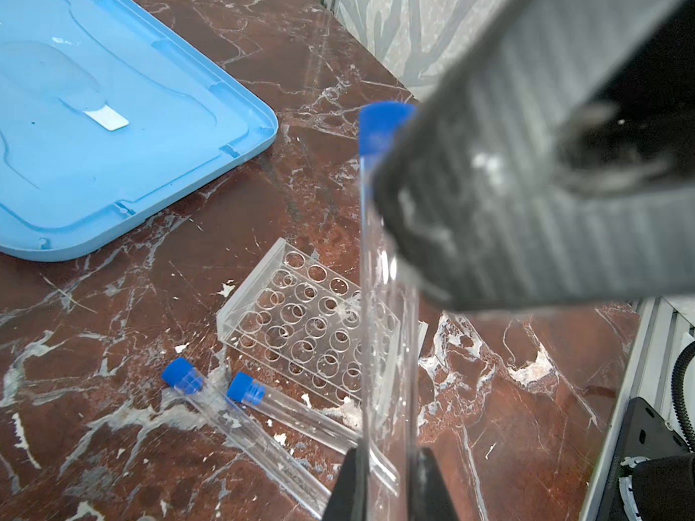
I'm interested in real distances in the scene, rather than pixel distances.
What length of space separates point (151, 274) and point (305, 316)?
112mm

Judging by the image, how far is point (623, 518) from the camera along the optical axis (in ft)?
0.79

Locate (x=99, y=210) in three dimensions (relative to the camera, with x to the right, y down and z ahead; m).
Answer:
(-0.179, -0.033, 0.276)

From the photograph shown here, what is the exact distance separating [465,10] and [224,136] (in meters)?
0.42

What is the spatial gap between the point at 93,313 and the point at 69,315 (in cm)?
1.1

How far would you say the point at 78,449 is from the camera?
0.654ft

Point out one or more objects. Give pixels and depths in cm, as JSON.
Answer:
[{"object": "marble table", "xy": [68, 341], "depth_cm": 22.8}]

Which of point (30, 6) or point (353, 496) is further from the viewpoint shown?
point (30, 6)

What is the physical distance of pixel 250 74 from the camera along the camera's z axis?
435 millimetres

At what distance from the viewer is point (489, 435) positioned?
0.858 ft

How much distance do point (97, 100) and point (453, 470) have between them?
0.42m

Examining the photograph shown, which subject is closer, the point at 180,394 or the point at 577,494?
the point at 180,394

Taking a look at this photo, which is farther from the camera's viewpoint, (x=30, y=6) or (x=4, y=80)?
(x=30, y=6)

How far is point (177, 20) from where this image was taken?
1.476 feet

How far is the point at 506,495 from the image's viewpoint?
0.785ft

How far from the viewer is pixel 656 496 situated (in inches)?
8.84

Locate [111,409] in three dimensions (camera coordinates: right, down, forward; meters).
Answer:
(-0.135, 0.082, 0.213)

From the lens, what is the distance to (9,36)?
0.34 metres
